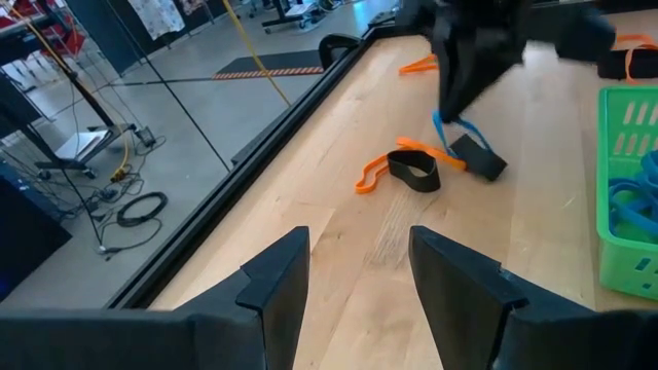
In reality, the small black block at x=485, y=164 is 0.9 in wide.
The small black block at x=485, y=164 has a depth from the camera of 10.6 in.
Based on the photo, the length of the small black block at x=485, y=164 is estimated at 2.0 in.
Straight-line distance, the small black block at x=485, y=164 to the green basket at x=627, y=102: 4.0 in.
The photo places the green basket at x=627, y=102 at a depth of 9.3 in.
